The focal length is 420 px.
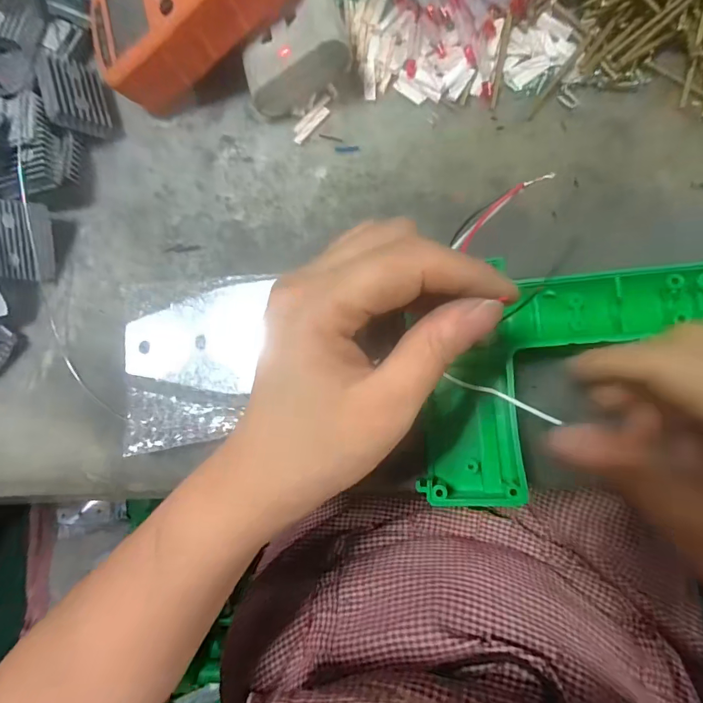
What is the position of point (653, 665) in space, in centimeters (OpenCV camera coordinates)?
(21.6, 22.4, 29.8)

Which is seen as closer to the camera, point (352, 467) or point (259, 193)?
point (352, 467)

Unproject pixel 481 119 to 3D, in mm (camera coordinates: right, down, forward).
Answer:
(77, -137, 247)

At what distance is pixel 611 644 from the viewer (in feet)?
0.971

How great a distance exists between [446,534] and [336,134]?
320mm

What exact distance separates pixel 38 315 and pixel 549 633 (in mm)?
390

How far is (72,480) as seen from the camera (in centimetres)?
24.5

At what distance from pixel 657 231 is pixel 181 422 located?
0.282 meters

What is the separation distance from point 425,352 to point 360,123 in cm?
18.1

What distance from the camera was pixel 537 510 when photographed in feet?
1.196

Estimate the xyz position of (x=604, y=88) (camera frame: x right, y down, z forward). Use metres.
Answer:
(0.144, -0.150, 0.238)

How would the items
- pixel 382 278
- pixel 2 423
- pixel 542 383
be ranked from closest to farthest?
pixel 382 278 < pixel 542 383 < pixel 2 423

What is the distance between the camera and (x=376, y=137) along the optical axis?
0.253 m

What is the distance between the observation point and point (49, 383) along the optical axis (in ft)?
0.829

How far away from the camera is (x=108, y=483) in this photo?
24.1 cm

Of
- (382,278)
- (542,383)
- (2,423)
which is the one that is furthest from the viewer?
(2,423)

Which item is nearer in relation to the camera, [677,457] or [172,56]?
[677,457]

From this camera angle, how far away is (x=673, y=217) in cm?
22.9

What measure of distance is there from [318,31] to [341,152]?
0.059 meters

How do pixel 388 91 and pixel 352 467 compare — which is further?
pixel 388 91

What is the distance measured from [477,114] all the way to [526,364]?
150 mm

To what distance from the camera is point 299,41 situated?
0.732 feet

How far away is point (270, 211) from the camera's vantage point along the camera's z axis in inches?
9.96
